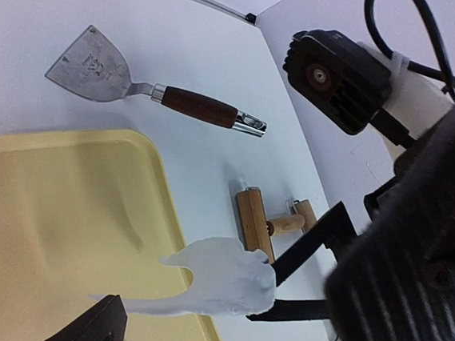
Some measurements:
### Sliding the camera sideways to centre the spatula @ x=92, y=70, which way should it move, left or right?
left

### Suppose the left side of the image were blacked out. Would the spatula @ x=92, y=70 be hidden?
yes

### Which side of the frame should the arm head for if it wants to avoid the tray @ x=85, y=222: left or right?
right

